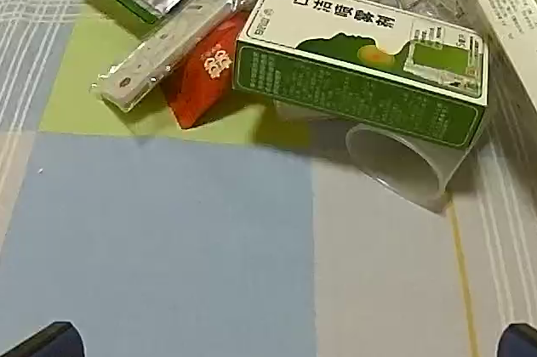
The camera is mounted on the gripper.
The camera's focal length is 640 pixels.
How long is the green-and-white box at (401, 70) in actual size? Measure in centimeters.

~11.1cm

